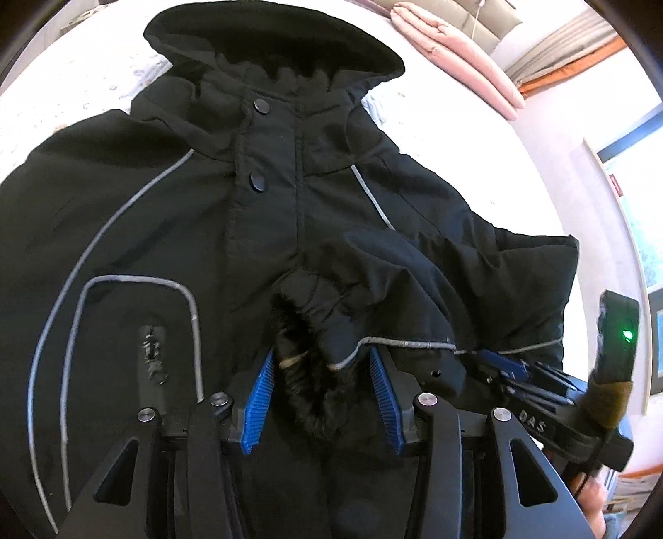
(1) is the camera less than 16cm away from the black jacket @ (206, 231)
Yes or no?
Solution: yes
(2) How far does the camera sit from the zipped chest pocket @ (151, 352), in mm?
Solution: That's 95mm.
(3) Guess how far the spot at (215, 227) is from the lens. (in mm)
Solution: 121mm from the camera.
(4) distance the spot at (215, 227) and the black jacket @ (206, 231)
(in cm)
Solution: It's about 0.5cm.
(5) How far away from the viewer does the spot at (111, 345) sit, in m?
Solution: The spot at (111, 345) sits about 0.086m away.
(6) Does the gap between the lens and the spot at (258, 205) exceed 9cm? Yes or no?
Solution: yes
